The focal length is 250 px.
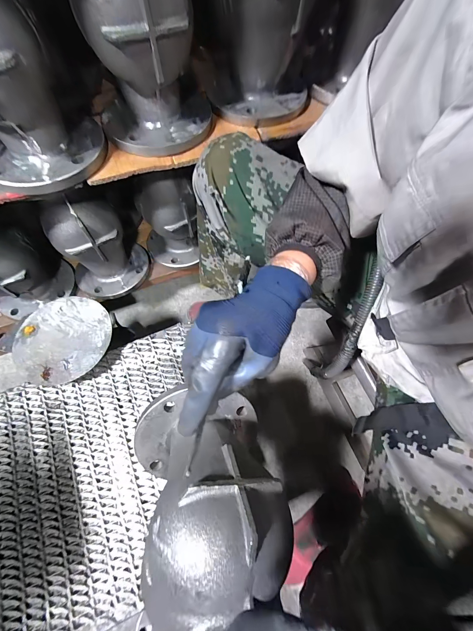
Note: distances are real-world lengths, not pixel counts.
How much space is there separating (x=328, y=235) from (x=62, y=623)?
0.60 m

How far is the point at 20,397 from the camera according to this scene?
0.46 meters

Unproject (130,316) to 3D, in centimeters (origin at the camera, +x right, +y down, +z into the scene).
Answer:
(-30.4, 0.6, 74.5)

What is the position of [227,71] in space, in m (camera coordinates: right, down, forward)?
(-0.015, -0.436, 0.470)

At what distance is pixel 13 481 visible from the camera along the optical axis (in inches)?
16.16

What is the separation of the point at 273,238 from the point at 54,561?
0.55 meters

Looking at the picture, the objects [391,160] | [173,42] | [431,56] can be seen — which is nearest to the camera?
[431,56]

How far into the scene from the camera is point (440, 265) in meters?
0.20

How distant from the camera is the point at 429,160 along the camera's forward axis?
0.17 m

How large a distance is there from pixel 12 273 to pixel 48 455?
0.33 meters

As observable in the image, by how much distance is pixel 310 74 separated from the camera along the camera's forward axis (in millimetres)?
459

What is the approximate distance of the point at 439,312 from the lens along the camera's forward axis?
20.0cm

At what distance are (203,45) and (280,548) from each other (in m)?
0.75

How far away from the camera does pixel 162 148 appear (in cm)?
38.8

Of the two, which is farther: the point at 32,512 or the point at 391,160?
the point at 32,512

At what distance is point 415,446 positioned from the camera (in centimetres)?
28.7

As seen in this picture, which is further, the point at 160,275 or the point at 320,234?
the point at 160,275

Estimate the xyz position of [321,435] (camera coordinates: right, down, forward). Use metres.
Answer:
(0.210, 0.296, 0.610)

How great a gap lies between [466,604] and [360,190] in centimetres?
30.8

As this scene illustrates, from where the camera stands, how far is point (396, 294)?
0.25 m

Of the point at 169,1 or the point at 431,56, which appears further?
the point at 169,1

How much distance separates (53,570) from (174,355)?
350 millimetres

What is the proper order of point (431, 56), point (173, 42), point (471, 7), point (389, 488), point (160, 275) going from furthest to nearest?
point (160, 275) → point (173, 42) → point (389, 488) → point (431, 56) → point (471, 7)
